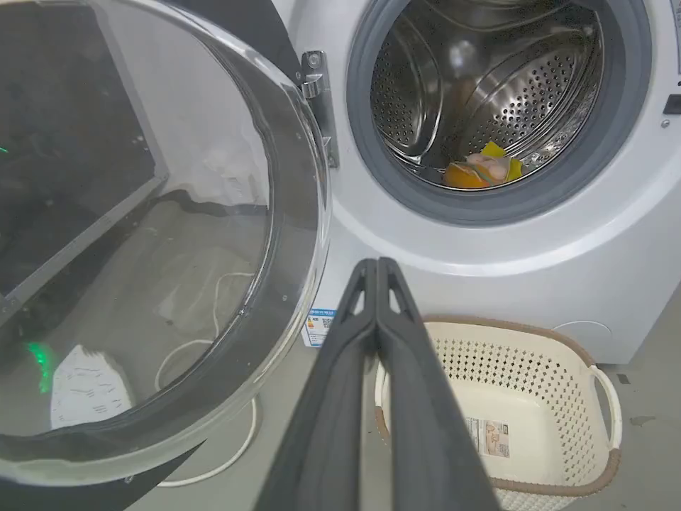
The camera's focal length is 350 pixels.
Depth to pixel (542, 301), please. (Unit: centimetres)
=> About 52.2 centimetres
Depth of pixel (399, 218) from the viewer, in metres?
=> About 0.511 metres
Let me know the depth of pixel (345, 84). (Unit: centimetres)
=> About 41.4 centimetres
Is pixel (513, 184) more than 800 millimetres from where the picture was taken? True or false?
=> False
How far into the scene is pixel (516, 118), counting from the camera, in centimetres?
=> About 71.3 centimetres
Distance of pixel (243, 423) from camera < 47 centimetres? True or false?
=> False
